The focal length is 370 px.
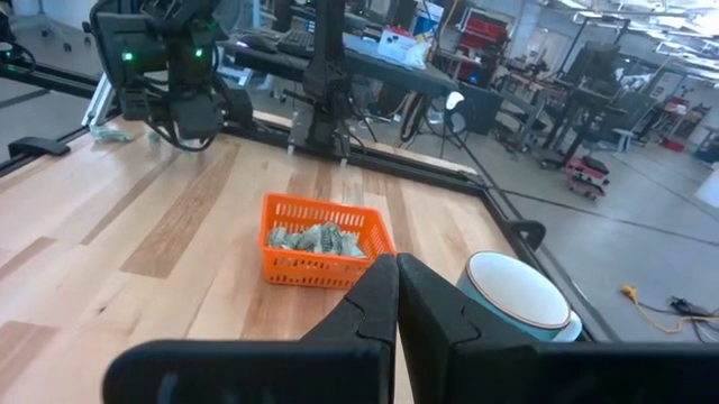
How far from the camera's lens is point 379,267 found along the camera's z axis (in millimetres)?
94

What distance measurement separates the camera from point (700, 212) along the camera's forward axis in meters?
4.490

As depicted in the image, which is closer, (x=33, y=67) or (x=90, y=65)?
(x=33, y=67)

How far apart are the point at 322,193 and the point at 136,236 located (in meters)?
0.283

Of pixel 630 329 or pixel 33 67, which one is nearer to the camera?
pixel 33 67

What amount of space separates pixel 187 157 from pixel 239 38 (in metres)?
0.726

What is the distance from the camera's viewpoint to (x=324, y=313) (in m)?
0.388

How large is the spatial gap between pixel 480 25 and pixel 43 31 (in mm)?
4191

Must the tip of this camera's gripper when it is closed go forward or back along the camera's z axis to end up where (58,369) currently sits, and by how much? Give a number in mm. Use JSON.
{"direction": "forward", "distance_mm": 158}

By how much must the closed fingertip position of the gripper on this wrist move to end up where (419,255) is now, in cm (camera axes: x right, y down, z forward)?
(7.4, 5.6, 42.7)

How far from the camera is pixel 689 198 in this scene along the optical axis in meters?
4.324

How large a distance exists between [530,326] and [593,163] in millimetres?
4331

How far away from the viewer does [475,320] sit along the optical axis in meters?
0.066

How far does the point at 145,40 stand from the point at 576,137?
4587mm

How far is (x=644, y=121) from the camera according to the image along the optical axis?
4.421 meters

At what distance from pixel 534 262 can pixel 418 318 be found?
575mm

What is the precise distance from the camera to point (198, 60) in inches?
19.05

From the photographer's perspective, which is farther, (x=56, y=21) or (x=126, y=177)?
(x=56, y=21)

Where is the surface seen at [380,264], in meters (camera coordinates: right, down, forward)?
(0.005, 0.016, 0.097)

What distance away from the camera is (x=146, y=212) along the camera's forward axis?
441 mm

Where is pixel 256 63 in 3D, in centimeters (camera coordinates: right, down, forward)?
(-32.4, -43.6, 112.4)

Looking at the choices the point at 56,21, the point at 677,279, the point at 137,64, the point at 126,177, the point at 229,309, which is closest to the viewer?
the point at 229,309

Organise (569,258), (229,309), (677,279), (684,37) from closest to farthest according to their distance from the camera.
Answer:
(229,309) → (569,258) → (677,279) → (684,37)

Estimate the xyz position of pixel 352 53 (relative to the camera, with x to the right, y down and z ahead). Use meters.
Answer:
(-0.031, -0.489, 1.176)

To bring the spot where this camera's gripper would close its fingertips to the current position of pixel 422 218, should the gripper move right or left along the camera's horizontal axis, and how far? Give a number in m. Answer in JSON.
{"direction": "right", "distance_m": 0.096}

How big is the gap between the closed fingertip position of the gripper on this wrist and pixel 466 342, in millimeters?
52

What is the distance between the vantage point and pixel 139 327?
31.4 centimetres
